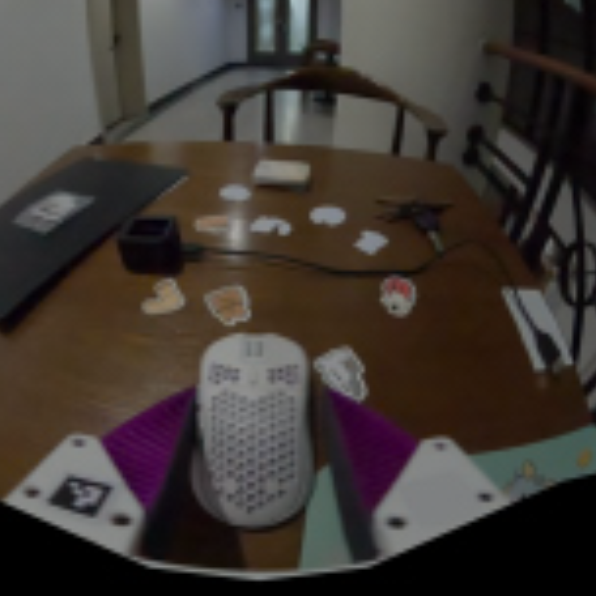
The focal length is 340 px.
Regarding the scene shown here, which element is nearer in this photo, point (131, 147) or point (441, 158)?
point (131, 147)

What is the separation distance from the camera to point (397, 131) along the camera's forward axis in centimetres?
108.1

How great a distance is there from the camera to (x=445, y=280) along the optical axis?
12.29 inches

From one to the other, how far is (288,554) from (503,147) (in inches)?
210.40

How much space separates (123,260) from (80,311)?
6.2cm

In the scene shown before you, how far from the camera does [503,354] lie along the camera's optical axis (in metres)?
0.249

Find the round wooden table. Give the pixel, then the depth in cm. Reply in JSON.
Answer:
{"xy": [56, 362], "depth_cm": 20.6}

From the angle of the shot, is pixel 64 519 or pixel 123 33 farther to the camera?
pixel 123 33

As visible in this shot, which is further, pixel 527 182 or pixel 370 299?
pixel 527 182

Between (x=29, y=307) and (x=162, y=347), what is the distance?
144 millimetres

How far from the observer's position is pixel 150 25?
8.703 ft

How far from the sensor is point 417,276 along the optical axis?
31.2 centimetres

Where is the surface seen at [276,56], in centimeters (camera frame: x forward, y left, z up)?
(553.6, 29.9, 471.2)

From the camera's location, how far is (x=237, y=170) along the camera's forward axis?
448 mm

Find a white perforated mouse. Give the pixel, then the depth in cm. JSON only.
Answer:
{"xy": [252, 425], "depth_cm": 15.4}

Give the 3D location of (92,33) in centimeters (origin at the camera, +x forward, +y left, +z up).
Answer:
(199.3, 184.1, 243.4)

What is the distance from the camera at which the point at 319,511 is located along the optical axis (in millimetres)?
161

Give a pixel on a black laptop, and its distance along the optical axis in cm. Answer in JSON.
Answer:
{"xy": [56, 233], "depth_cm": 30.1}

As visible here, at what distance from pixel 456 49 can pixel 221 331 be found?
4.607ft

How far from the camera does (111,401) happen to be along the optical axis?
19.5cm
